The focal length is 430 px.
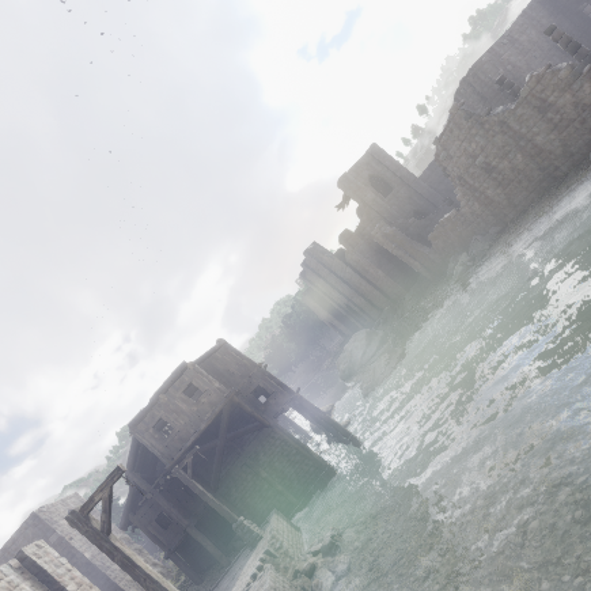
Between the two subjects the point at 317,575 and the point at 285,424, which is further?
the point at 285,424

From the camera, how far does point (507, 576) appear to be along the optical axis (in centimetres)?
664

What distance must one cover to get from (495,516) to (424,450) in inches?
256

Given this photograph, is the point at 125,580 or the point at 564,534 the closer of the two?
the point at 564,534

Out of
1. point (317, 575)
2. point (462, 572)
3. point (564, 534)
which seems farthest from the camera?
point (317, 575)

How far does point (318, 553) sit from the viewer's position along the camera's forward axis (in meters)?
13.6

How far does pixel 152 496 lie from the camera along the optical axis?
23.4 m

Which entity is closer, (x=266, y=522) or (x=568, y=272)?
(x=568, y=272)

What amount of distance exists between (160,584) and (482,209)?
1122 inches

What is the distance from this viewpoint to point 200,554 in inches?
1049

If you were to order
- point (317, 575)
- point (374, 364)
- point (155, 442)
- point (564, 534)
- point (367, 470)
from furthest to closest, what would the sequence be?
point (374, 364) → point (155, 442) → point (367, 470) → point (317, 575) → point (564, 534)

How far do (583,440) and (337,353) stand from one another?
229 feet

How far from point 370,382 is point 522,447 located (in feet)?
96.2

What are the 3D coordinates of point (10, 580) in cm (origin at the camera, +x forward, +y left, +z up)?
(1331, 913, -917)

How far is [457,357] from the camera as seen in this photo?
67.3ft

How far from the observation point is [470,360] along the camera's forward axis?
18.3 metres

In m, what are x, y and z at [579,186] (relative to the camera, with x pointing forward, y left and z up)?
(21.10, -13.69, 5.11)

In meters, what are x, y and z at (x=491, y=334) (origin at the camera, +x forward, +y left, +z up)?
(18.55, -8.57, -1.78)

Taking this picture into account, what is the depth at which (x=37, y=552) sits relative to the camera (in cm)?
1478

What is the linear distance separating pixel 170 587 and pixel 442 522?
6313mm

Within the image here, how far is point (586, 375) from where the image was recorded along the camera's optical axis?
9629 millimetres

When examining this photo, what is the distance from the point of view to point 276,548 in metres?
15.1

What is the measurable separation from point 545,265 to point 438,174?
102 ft
